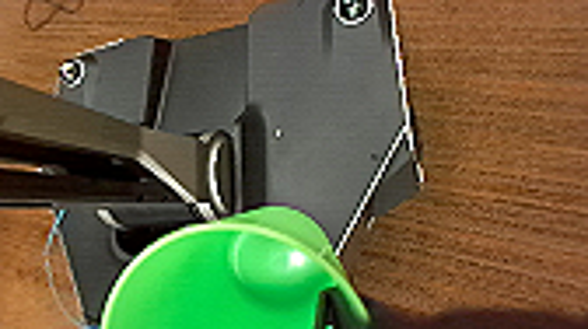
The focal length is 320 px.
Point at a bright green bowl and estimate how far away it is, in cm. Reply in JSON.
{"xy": [229, 285], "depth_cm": 17.9}
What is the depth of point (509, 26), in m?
0.66
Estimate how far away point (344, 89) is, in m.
0.44
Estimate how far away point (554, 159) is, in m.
0.61
